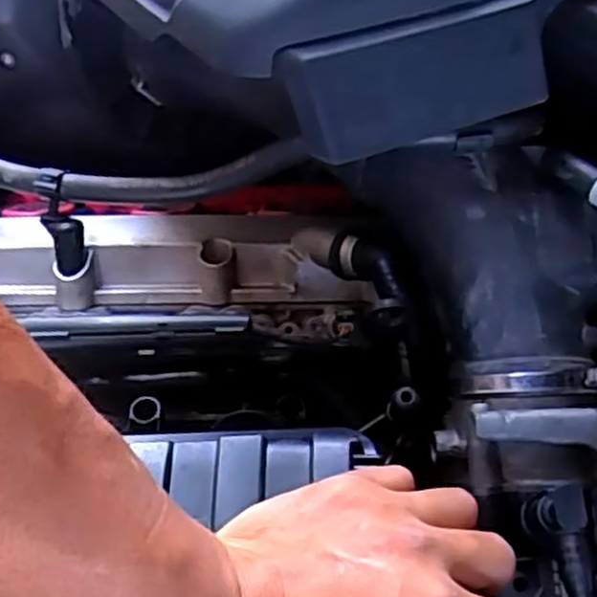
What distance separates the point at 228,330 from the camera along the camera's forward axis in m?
0.400

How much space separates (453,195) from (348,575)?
0.215m

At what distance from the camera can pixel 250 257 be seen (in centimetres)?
48.4

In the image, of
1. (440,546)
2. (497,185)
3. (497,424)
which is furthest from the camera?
(497,185)

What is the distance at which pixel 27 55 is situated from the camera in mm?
540

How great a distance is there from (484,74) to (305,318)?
184 millimetres

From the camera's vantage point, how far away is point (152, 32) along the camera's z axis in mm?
397

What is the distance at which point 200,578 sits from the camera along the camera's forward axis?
23.7cm

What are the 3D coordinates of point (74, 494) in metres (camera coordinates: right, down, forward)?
(-0.062, 0.054, 0.206)

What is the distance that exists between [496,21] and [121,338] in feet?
0.813

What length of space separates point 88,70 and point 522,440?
39.5cm

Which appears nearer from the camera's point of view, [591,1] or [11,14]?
[591,1]

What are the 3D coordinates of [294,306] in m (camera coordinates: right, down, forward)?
(-0.003, 0.005, 0.481)

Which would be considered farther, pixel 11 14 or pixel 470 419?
pixel 11 14

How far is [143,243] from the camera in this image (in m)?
0.488

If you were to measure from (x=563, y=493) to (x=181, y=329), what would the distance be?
20.7 centimetres

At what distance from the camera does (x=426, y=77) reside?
1.217 feet

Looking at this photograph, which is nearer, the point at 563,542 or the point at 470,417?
the point at 563,542

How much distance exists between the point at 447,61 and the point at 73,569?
0.286 metres

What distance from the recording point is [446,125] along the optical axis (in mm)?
378

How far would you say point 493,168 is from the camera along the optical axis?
1.296ft

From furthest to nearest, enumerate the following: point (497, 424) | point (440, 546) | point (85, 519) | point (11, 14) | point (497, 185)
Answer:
point (11, 14), point (497, 185), point (497, 424), point (440, 546), point (85, 519)

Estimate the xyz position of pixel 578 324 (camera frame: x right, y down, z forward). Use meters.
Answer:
(0.144, 0.014, 0.380)
